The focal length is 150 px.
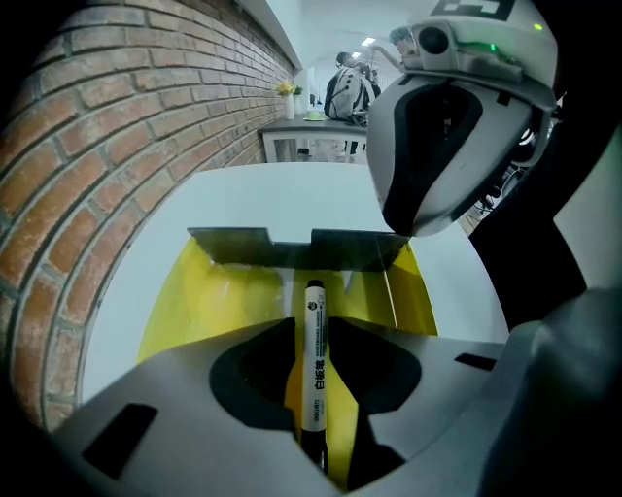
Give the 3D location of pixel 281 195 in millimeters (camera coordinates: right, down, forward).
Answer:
(-49, -84, 223)

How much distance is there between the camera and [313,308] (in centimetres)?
10.4

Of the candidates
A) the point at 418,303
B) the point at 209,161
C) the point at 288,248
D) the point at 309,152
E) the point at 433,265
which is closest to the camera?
the point at 418,303

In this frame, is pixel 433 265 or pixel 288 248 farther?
pixel 433 265

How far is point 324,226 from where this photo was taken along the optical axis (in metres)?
0.18

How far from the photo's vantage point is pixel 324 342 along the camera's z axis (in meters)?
0.09

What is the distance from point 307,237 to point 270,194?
111mm

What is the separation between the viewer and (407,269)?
0.334ft

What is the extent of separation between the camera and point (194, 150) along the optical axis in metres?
0.30

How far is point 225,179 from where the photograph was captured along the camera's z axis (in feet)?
0.89

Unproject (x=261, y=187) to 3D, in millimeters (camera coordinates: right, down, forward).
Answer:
(-88, -107, 240)

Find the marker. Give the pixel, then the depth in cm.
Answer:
[316,341], 9.4 cm

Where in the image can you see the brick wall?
(118,115)

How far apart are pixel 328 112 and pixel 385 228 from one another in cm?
117.4

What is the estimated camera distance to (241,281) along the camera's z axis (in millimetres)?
133

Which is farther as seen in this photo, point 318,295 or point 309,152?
point 309,152

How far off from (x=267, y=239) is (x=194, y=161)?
1.393ft

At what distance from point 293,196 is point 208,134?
1.385 feet

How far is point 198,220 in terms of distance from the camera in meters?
0.19
